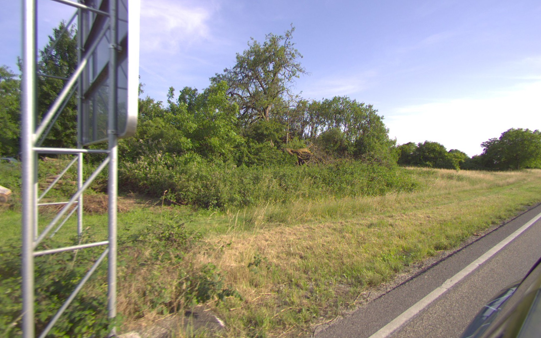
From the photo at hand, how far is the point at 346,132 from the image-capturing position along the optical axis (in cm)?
3289

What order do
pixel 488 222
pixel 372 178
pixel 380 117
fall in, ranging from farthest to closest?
pixel 380 117
pixel 372 178
pixel 488 222

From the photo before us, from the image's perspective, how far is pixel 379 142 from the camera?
29323 millimetres

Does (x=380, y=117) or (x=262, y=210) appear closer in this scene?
(x=262, y=210)

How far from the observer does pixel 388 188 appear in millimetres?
15481

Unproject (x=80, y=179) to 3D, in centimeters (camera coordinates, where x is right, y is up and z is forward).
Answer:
(-908, -50, 1332)

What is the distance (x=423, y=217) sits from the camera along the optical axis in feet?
27.2

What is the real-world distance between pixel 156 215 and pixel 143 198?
12.9 ft

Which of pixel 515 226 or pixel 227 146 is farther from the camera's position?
pixel 227 146

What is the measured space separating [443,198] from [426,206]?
16.7ft

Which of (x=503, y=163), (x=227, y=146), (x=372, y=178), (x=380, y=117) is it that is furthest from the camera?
(x=503, y=163)

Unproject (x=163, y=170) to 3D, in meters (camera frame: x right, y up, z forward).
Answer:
(-4.83, -0.06, 12.59)

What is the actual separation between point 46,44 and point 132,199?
1090cm

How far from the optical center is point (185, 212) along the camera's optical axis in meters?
9.05

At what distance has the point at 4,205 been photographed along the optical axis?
8383 mm

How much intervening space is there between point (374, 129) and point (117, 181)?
89.0 feet

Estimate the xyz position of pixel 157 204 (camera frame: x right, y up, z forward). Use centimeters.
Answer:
(-423, -129, 1046)

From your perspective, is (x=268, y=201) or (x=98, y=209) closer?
(x=98, y=209)

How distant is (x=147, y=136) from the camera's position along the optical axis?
18.2m

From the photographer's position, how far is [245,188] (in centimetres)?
1097

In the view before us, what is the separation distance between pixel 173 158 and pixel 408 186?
13471 mm

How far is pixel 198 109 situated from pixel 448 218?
1407 centimetres

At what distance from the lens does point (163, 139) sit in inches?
720
